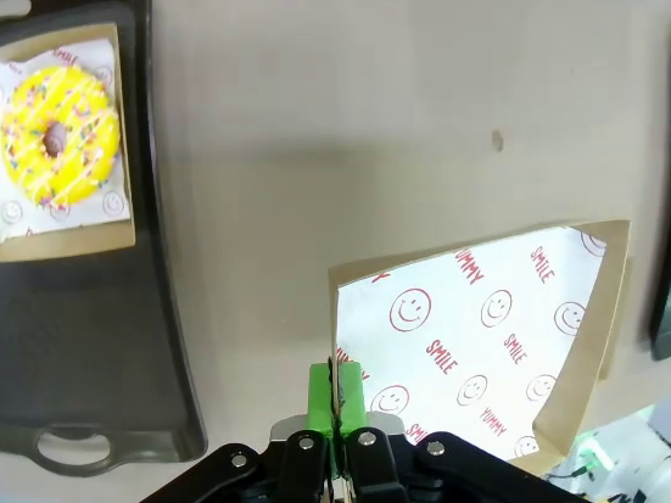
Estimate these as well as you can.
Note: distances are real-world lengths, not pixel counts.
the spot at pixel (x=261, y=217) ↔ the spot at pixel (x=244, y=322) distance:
3.4 in.
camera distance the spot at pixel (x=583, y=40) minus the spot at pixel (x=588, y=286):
5.9 in.
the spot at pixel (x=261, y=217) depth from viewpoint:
12.6 in.
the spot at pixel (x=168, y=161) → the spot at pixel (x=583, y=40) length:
14.2 in.
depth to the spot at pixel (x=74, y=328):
12.4 in.
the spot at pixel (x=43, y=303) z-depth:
11.9 in.
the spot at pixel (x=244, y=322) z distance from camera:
13.5 in.
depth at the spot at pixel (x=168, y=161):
11.7 in.
